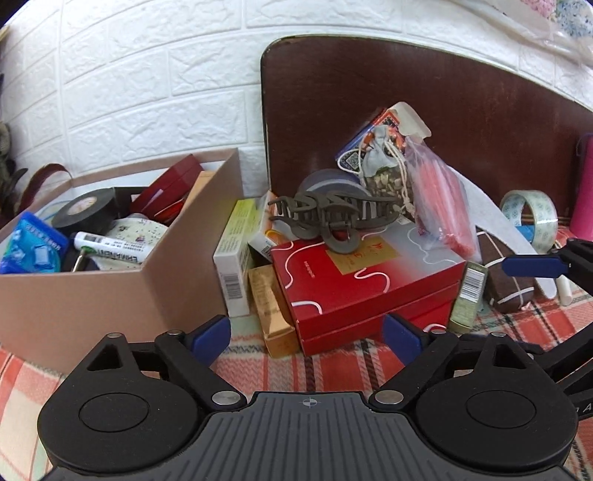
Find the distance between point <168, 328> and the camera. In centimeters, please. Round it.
13 cm
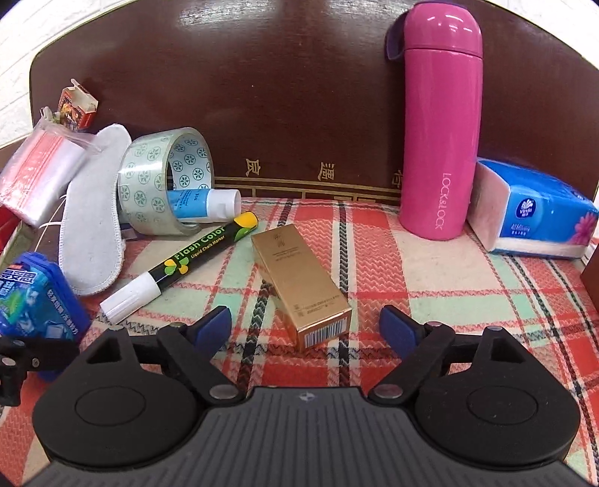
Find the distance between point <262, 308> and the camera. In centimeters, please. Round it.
16 cm
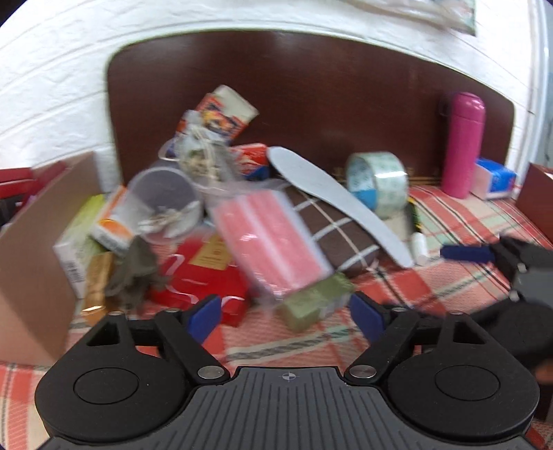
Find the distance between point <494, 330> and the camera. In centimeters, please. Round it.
9 cm
